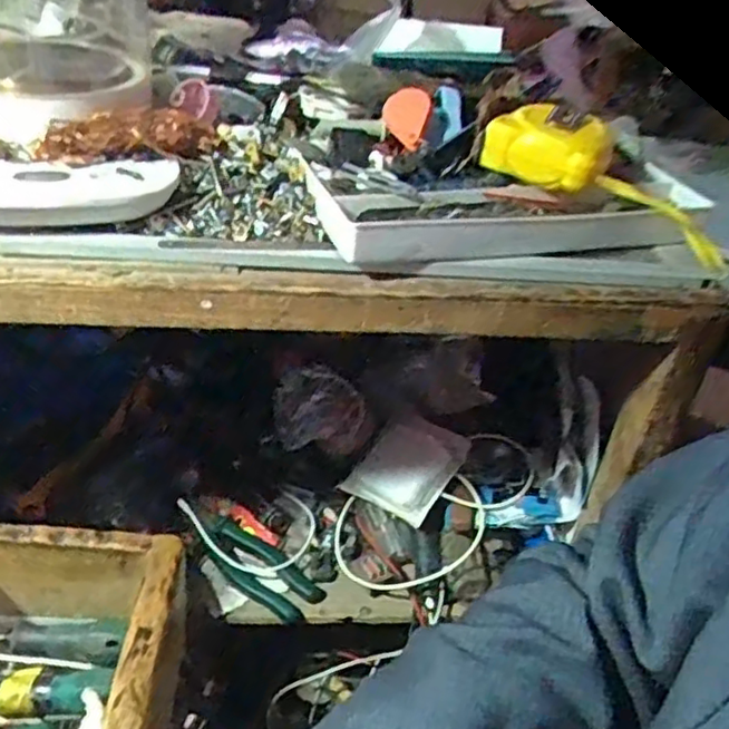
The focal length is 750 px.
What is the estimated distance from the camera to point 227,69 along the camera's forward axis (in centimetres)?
58.7

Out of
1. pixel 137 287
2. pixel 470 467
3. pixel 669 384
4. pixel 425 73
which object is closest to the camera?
pixel 137 287

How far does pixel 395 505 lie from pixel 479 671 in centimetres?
42.2

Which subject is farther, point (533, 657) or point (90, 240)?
point (90, 240)

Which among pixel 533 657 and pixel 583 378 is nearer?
pixel 533 657

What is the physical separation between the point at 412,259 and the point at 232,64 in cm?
25.1

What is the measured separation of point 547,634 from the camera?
34.8 cm

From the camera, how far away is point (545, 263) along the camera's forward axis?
0.494 m

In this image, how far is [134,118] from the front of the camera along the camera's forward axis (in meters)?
0.490

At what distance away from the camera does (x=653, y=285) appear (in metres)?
0.493

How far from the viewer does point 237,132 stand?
0.545 meters

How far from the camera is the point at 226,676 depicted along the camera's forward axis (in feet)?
2.999

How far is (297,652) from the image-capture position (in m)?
0.917

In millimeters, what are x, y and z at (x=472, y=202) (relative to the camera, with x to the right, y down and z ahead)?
(72, -109, 504)

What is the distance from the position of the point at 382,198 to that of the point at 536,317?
127mm

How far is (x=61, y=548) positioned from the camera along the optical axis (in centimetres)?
42.4

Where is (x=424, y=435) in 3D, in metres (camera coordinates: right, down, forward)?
(0.060, 0.072, 0.758)

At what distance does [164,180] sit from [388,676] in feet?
1.065

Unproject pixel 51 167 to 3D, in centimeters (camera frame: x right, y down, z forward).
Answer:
(-19.5, -12.3, 46.8)

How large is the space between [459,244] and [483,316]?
4.8 cm

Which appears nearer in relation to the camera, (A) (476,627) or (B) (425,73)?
(A) (476,627)

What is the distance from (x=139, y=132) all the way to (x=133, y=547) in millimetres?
261

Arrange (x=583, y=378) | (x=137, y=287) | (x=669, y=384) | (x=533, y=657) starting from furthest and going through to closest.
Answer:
(x=583, y=378) > (x=669, y=384) > (x=137, y=287) > (x=533, y=657)
